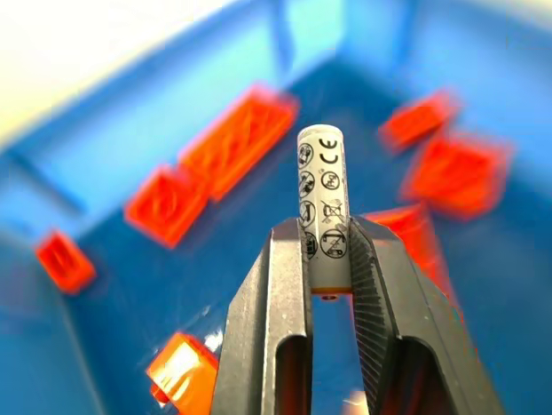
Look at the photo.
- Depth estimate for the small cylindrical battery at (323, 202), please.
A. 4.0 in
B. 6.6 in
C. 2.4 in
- A
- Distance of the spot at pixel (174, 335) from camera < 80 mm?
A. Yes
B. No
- B
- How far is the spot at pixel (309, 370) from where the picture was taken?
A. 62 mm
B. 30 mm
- A
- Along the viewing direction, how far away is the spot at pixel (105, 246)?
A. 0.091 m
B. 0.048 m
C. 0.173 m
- C
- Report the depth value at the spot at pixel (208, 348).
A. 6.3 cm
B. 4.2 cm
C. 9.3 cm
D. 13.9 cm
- D
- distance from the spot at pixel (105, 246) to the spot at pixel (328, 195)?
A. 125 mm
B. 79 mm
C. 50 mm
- A
